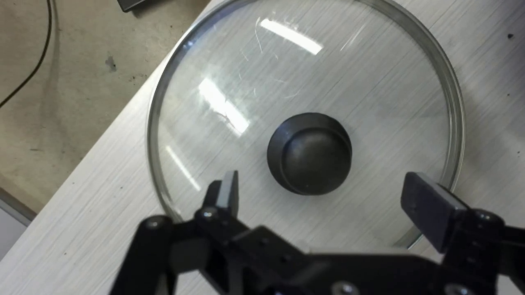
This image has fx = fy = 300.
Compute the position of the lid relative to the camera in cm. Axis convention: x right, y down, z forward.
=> (3.6, -3.8, 24.2)
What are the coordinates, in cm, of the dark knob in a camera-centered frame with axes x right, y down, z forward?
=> (2.9, 0.4, 18.6)
